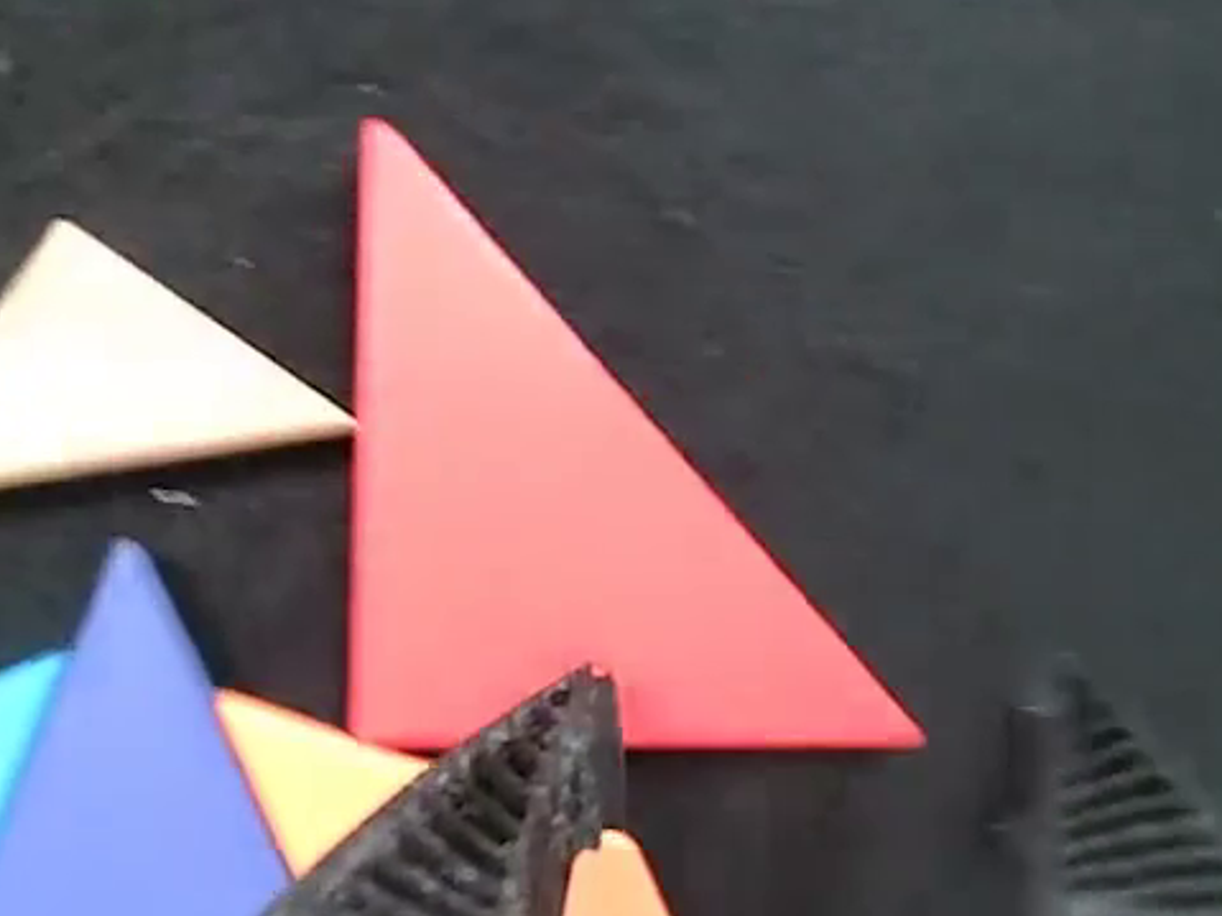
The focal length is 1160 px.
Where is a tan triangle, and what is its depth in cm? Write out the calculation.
Location: (103, 373)
Edges: (96, 237), (132, 469)
Span in pixels = sqrt((132 - 96)^2 + (469 - 237)^2) = 235 px
Real span ≈ 2.6 cm
Depth = focal length * real span / span in pixels = 1160 * 2.6 / 235 = 12.8 cm
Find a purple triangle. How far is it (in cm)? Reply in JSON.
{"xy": [103, 822], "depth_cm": 12.8}
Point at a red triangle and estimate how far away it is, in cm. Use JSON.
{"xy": [521, 567], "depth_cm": 14.3}
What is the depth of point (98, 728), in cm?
12.8
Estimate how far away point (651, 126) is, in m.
0.150
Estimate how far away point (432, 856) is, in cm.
9.9
